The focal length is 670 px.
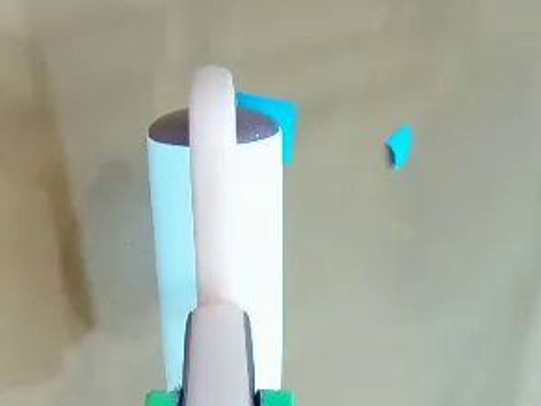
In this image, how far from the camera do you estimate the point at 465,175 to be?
0.497 metres

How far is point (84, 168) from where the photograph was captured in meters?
0.244

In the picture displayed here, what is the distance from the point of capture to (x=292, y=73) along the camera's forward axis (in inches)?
12.84

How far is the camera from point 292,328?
1.183ft

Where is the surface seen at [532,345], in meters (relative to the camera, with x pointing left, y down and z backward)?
(-0.304, 0.159, -0.727)

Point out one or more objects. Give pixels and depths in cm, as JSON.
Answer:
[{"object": "white roll", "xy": [175, 241], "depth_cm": 17.9}]

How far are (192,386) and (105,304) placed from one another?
5.52 inches

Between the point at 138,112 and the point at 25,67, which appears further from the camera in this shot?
the point at 138,112

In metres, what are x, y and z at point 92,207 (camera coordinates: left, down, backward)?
(0.067, 0.001, -0.249)

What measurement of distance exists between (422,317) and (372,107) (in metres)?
0.177

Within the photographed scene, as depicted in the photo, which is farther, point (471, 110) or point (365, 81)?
point (471, 110)

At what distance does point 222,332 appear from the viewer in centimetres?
14.5

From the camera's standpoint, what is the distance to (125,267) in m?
0.267

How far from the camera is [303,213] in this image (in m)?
0.351

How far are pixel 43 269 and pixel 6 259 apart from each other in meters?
0.016

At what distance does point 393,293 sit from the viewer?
441mm

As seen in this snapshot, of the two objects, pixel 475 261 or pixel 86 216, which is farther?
pixel 475 261

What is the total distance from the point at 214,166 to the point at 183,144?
0.99 inches
